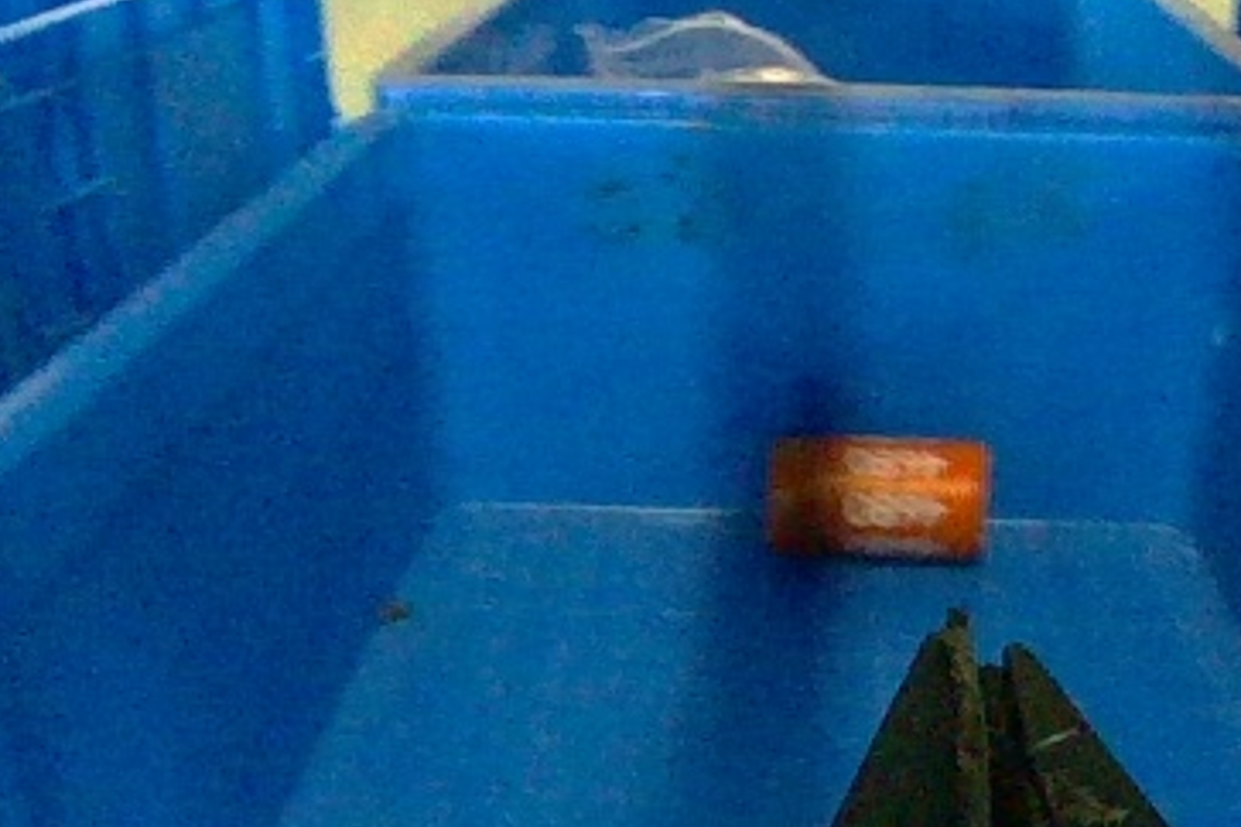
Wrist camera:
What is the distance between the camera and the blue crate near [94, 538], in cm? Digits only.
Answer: 27.9
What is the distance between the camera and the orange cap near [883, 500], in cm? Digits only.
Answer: 48.0
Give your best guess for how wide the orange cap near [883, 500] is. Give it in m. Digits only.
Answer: 0.043
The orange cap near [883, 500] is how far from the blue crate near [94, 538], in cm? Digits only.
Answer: 26.6
